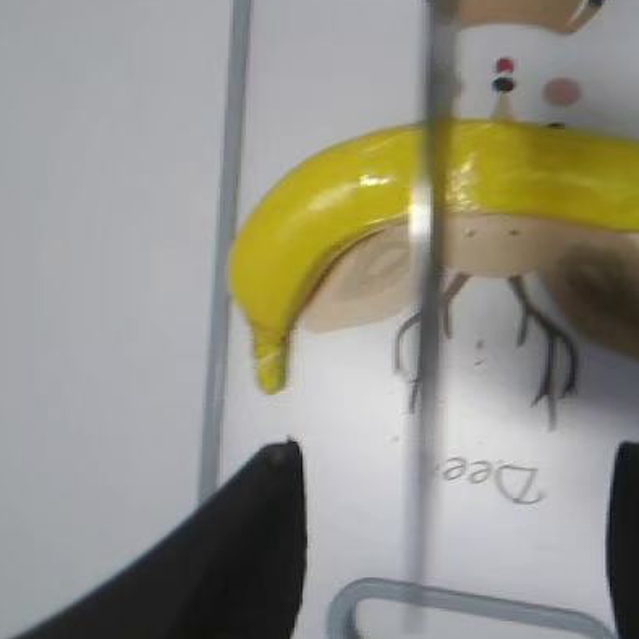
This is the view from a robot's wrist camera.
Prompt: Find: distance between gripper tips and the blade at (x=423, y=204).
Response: 16.1 centimetres

